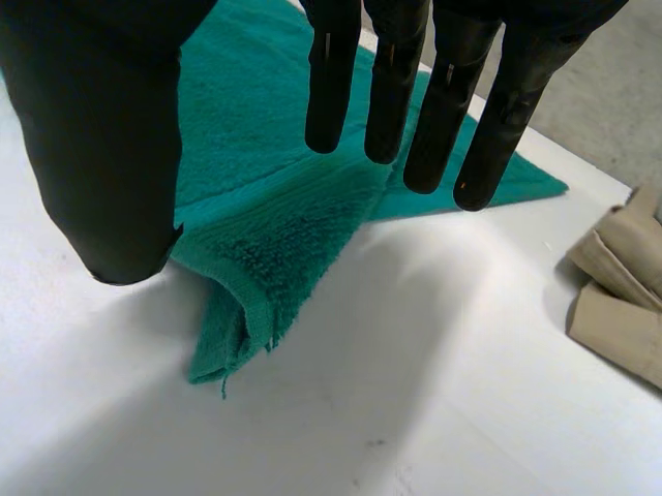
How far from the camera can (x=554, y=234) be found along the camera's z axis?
0.289 m

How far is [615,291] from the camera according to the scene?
20.8 cm

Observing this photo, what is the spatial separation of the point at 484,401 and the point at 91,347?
13.0 centimetres

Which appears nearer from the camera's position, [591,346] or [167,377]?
[167,377]

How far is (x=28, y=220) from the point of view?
13.5 cm

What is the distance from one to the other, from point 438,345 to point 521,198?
206 mm

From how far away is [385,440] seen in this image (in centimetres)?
12.1

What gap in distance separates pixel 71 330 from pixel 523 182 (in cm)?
33.3

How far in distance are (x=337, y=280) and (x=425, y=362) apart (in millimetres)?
46

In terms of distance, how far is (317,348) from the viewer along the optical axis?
0.137 metres

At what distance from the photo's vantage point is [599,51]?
509 mm

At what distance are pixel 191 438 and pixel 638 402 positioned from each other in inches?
7.39

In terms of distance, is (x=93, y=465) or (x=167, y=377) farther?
(x=167, y=377)

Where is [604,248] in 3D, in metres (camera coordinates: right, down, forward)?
(0.141, 0.002, 0.206)

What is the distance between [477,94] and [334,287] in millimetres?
547

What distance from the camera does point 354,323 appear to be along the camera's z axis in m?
0.152

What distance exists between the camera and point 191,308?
13.1 cm

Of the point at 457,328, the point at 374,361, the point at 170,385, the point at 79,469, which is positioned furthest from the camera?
the point at 457,328

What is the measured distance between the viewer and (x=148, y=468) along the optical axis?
0.313 feet

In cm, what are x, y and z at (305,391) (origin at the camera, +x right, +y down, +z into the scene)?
(-0.7, 4.5, 12.4)

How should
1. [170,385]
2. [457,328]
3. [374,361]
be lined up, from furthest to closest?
[457,328] → [374,361] → [170,385]

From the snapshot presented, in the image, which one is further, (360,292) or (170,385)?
(360,292)

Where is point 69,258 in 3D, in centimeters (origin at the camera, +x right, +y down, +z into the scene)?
(-8.3, 0.5, 13.0)
